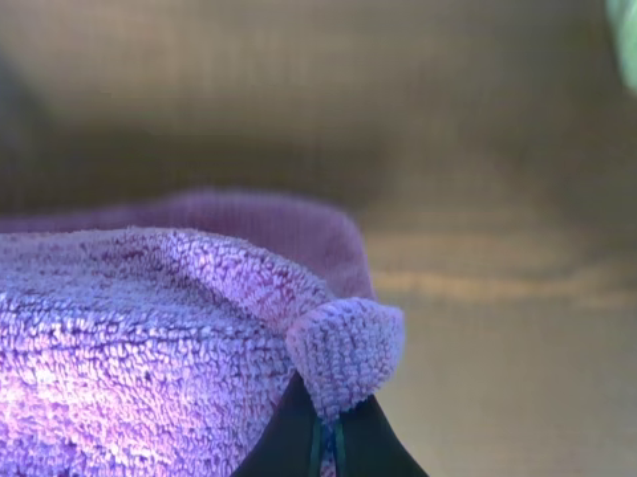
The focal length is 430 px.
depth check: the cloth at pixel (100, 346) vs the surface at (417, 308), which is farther It's the surface at (417, 308).
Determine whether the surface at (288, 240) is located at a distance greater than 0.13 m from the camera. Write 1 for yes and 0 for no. 1
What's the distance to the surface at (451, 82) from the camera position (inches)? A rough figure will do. Estimated at 12 in.
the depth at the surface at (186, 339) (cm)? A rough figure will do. Depth: 15 cm.
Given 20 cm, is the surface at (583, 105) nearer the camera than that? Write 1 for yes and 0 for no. 0
